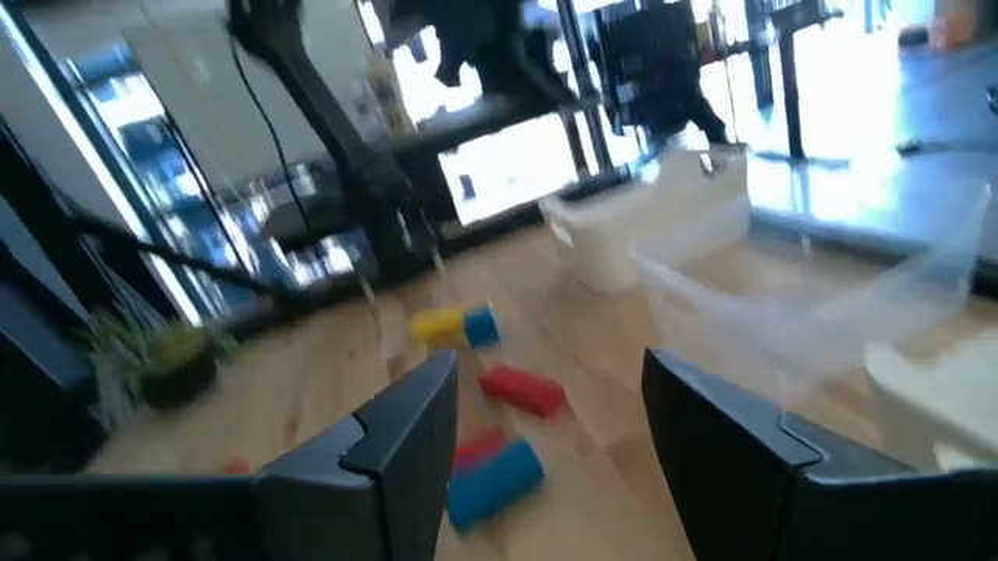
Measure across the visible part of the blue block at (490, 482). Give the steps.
Real size ≈ 2.8 cm
Edge pixels: (480, 464), (503, 507)
Apparent size = √((503 - 480)² + (507 - 464)²) = 49 px
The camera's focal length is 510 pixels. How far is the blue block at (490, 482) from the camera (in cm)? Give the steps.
Distance from the camera = focal length · real size / apparent size = 510 · 2.8 / 49 = 29.1 cm
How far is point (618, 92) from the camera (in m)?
2.386
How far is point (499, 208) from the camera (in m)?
0.816
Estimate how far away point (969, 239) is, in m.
0.309
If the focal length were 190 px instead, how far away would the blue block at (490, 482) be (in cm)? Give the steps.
Distance from the camera = focal length · real size / apparent size = 190 · 2.8 / 49 = 10.9 cm
